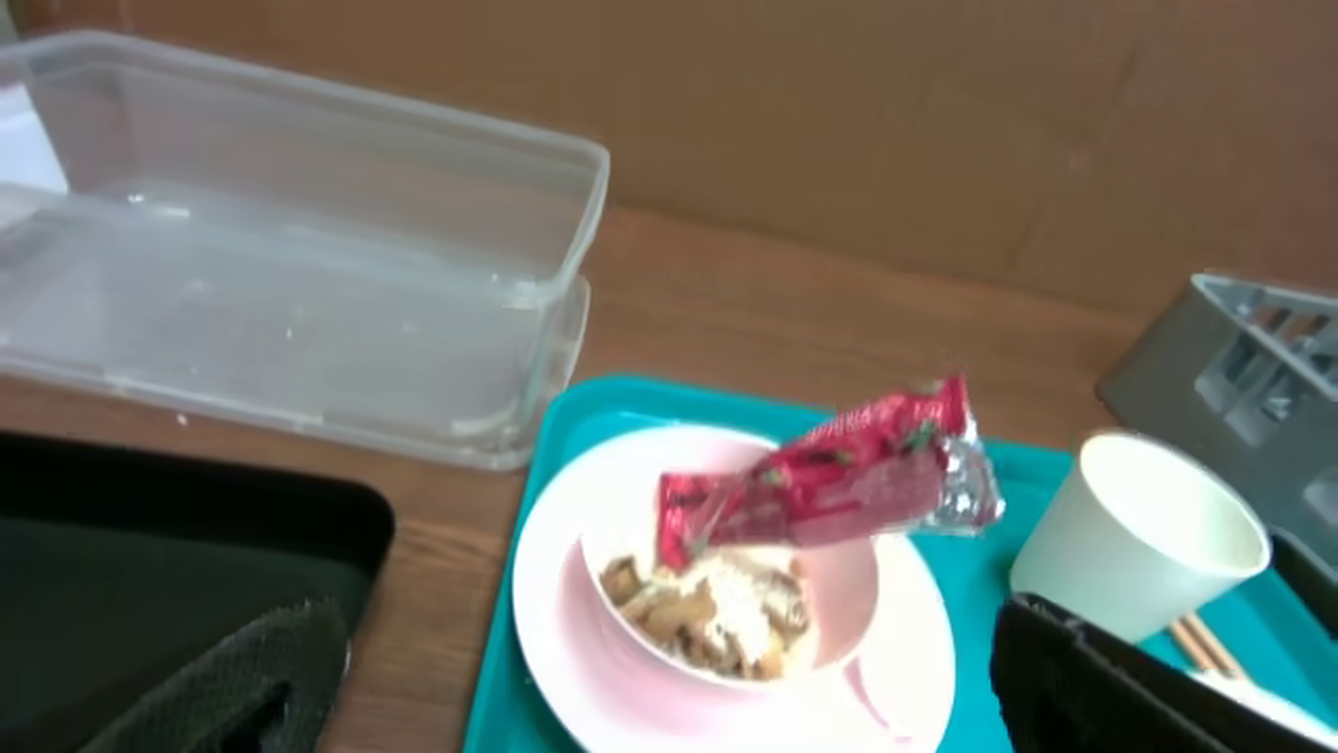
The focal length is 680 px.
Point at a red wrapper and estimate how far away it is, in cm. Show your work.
Location: (885, 471)
Endpoints: (660, 541), (981, 449)
Size in pixels = sqrt((981 - 660)^2 + (541 - 449)^2) = 334 px
Real size ≈ 12.9 cm
Distance from the camera = focal length * real size / size in pixels = 680 * 12.9 / 334 = 26.3 cm
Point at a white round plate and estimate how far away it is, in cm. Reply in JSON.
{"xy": [624, 708], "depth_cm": 24.7}
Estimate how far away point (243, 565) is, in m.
0.265
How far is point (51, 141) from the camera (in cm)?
37.0
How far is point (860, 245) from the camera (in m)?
0.620
